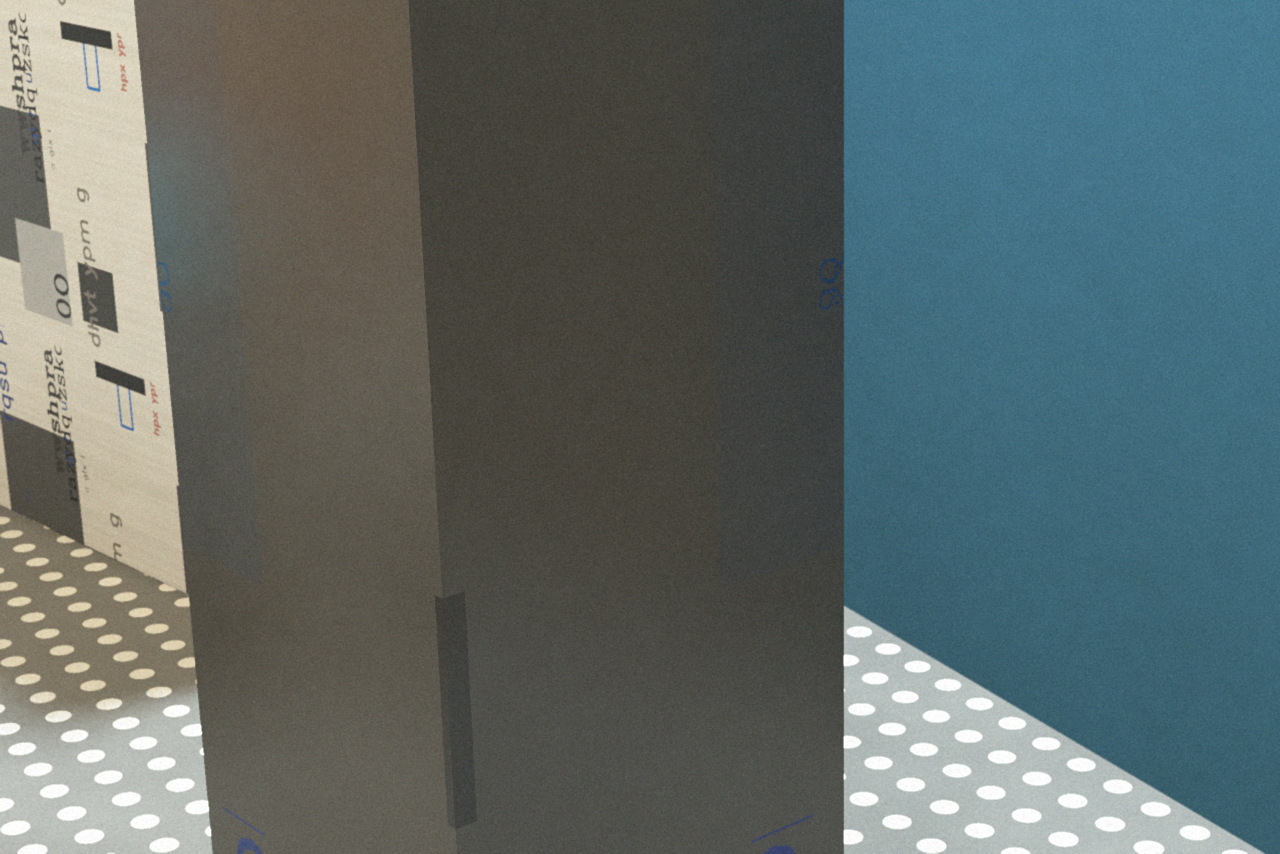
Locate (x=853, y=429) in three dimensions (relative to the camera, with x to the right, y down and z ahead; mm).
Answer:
(69, 1, 811)

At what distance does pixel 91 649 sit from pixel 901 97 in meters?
0.328

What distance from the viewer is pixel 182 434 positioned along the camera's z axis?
370 mm

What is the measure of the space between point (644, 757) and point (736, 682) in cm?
1.9

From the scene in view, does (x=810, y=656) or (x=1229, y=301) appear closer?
(x=810, y=656)

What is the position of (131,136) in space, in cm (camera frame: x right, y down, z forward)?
(-10.8, -6.1, 53.0)

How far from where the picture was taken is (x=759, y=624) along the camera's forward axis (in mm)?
364

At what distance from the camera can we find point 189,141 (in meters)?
0.348

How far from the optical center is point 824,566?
37.0 centimetres

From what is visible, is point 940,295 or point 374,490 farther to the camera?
point 940,295

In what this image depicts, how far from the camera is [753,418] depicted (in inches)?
13.89

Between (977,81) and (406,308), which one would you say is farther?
(977,81)

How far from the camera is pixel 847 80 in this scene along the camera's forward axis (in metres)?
0.777

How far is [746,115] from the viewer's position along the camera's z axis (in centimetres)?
33.8

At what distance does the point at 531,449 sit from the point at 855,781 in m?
0.163

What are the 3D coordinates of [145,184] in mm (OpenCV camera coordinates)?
(-105, -51, 531)

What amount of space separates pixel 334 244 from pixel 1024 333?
0.424 m

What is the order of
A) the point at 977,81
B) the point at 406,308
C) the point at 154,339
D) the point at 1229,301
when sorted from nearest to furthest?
the point at 406,308
the point at 154,339
the point at 1229,301
the point at 977,81

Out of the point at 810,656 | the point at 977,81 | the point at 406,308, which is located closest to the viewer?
the point at 406,308

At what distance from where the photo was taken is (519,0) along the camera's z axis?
12.18 inches

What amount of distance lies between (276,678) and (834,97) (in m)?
0.116

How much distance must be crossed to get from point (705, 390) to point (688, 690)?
44mm

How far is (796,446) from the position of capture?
36.0 centimetres
